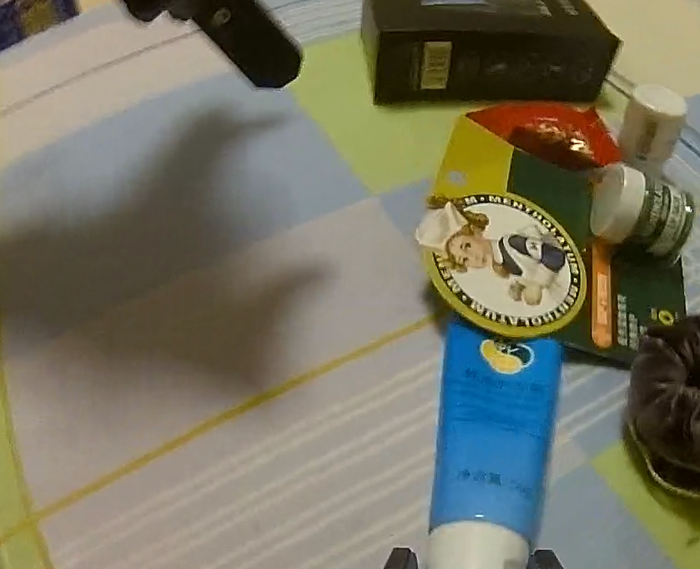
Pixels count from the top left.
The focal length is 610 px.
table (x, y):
column 173, row 372
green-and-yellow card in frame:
Yes
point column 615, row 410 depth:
0.19 m
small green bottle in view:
Yes
